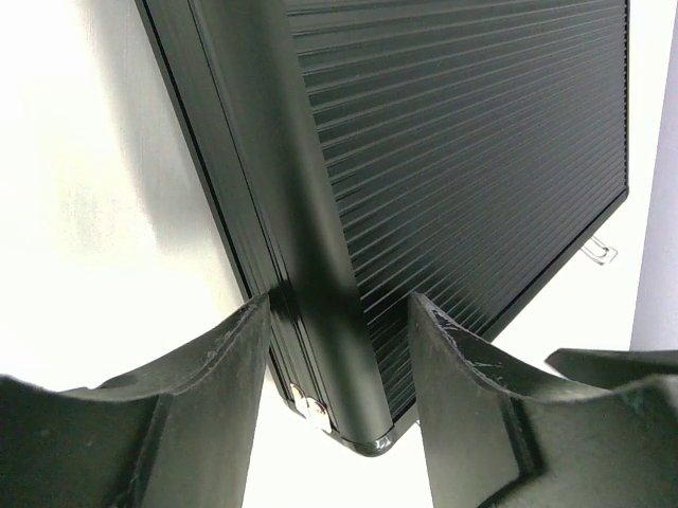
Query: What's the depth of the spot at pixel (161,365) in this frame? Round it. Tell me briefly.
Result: The spot at pixel (161,365) has a depth from the camera of 9 cm.
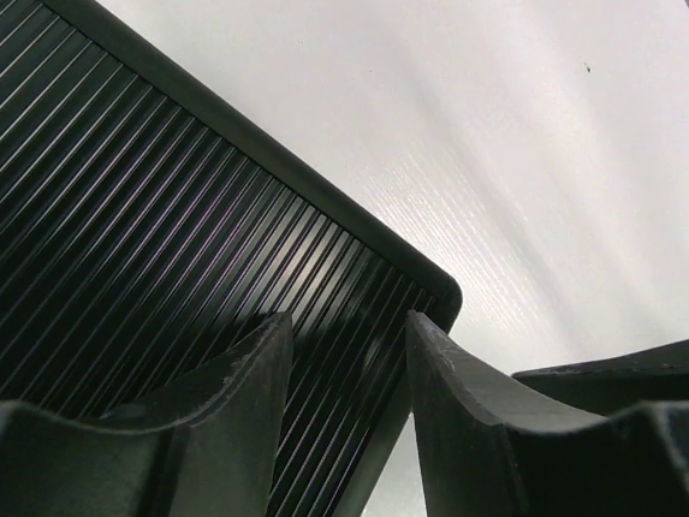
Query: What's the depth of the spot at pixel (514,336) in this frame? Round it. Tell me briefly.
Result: The spot at pixel (514,336) has a depth from the camera of 27 cm.
